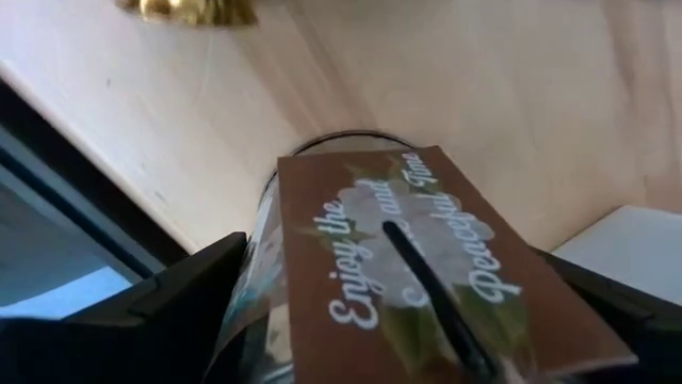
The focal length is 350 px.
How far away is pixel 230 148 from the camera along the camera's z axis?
4.71 inches

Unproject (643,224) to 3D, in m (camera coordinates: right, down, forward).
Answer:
(0.117, 0.013, 0.132)

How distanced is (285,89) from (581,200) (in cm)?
12.0

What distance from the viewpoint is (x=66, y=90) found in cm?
10.8

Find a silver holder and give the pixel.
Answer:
(269,209)

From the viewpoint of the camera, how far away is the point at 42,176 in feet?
0.390

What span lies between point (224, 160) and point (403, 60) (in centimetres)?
6.9

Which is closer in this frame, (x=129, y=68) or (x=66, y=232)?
(x=129, y=68)

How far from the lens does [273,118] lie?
11.5 cm

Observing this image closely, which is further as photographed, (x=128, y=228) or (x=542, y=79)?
(x=128, y=228)

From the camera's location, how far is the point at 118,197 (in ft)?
0.420

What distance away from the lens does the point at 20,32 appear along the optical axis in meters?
0.100

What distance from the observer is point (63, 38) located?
3.97 inches

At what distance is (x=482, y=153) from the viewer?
12.3cm

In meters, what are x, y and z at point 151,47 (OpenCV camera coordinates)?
(-0.056, -0.043, 0.103)

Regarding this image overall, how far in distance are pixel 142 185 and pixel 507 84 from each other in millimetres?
131

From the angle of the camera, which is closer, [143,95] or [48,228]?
[143,95]

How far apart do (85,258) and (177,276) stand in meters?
0.094
